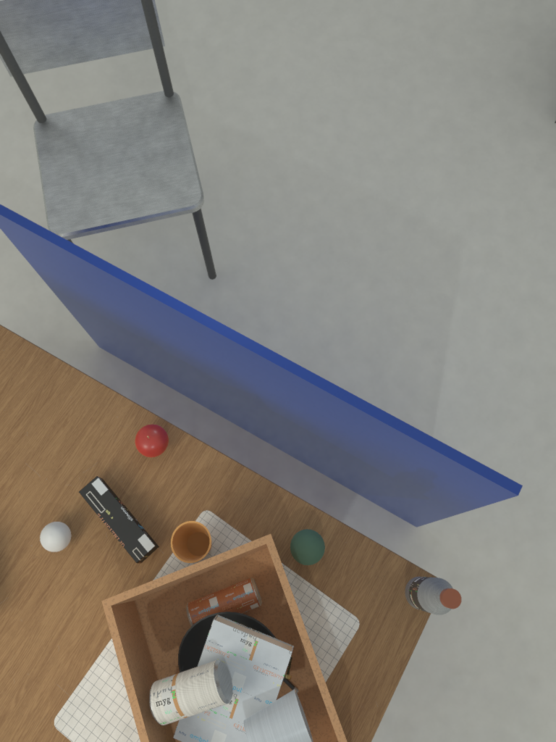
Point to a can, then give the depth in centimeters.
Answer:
(226, 601), 112.1 centimeters

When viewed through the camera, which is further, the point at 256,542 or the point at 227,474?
the point at 227,474

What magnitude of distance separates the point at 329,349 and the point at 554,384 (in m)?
0.747

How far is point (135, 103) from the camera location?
1.813 m

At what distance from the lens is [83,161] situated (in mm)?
1753

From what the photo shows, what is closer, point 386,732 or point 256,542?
point 256,542

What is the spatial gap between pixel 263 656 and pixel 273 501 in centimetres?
30.1

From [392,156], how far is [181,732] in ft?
6.499

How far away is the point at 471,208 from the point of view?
2.221 m

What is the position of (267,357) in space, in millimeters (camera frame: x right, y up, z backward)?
(-20, 25, -1146)

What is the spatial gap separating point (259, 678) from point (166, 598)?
253 mm

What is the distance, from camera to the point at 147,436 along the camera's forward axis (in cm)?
120.2

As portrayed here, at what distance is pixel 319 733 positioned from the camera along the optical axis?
1.100 meters

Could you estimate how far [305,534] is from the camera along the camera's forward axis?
1.156 meters

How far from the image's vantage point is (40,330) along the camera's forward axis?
2090mm

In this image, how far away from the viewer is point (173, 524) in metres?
1.220

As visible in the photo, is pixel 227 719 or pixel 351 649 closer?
pixel 227 719

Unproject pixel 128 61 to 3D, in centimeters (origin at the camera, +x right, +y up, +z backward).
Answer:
(-59.5, 122.9, -243.9)
